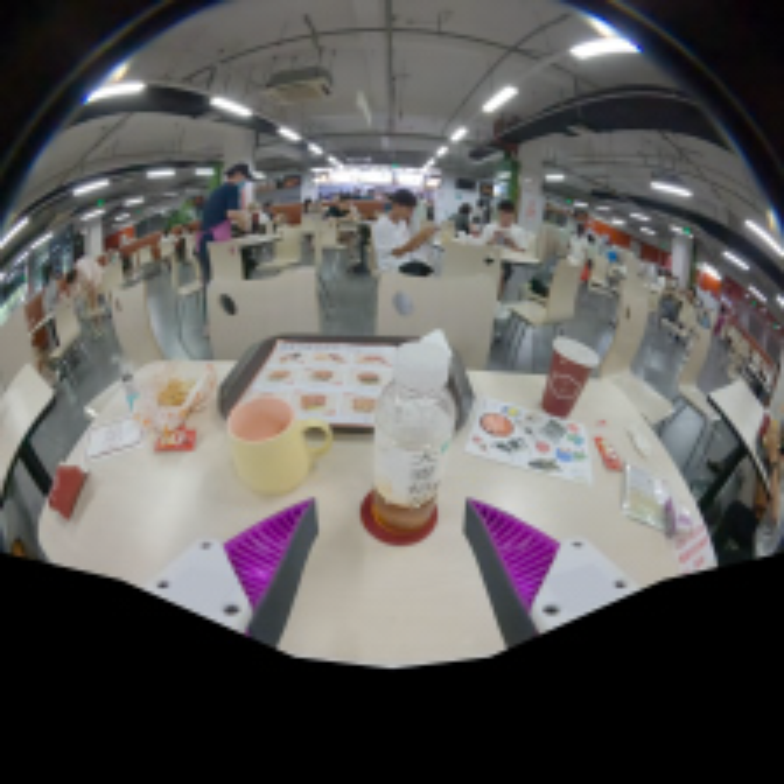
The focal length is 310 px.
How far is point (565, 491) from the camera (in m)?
0.362
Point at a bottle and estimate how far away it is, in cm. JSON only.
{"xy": [414, 414], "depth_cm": 22.6}
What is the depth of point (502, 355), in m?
2.566
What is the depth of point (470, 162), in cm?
584.7
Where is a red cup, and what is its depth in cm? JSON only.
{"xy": [572, 362], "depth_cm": 43.3}
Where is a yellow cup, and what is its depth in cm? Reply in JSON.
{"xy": [271, 453], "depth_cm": 30.9}
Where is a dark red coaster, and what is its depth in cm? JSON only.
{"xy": [386, 533], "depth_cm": 31.3}
